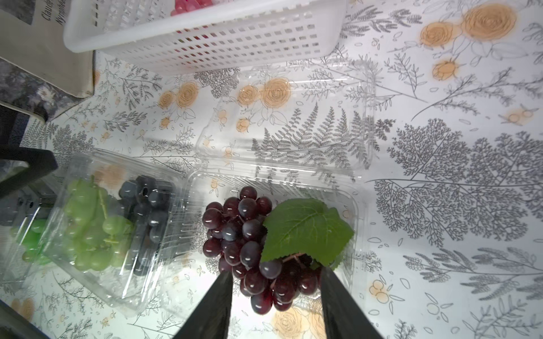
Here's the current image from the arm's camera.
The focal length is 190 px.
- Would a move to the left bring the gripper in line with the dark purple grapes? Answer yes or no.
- Yes.
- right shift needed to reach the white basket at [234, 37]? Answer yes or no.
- No.
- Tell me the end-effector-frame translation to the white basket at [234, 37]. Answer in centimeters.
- It's 4.2 cm left, 11.5 cm up and 16.5 cm forward in the gripper's frame.
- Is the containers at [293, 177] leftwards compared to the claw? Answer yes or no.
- No.
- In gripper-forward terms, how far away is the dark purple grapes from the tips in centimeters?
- Looks like 5.6 cm.
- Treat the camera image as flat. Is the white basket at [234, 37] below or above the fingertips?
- In the camera image, the white basket at [234, 37] is above the fingertips.
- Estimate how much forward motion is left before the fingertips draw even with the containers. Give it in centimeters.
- The containers: 12.5 cm.
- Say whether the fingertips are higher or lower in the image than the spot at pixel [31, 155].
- In the image, the fingertips appear lower than the spot at pixel [31, 155].
